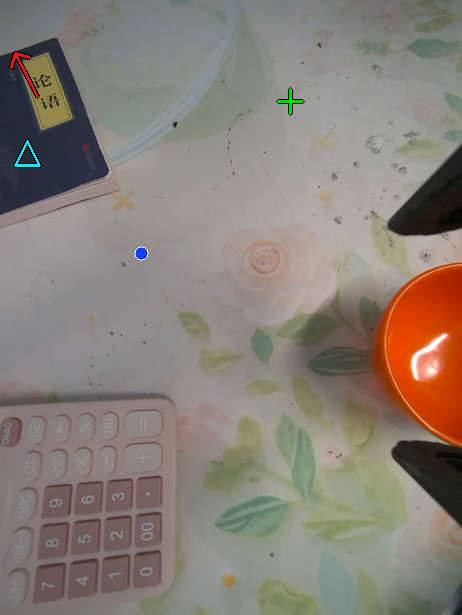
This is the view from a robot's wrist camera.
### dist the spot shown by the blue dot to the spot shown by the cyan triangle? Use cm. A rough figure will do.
14 cm

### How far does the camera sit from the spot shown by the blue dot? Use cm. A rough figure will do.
23 cm

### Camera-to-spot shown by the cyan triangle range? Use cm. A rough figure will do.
26 cm

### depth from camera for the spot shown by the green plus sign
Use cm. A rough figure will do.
29 cm

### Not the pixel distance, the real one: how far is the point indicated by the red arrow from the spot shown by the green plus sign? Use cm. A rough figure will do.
26 cm

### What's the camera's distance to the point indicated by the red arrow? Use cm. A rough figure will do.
30 cm

